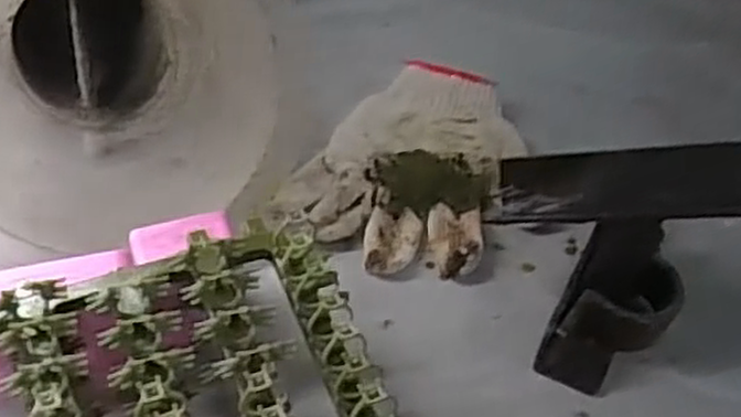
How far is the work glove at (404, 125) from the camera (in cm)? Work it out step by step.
Opposite edges: (489, 80), (367, 270)
Physical size ≈ 15.4 cm
Size in pixels = √((489 - 367)² + (270 - 80)²) = 226 px
Focal length ≈ 860 px
Distance from the camera = focal length × physical size / size in pixels = 860 × 15.4 / 226 = 58.6 cm
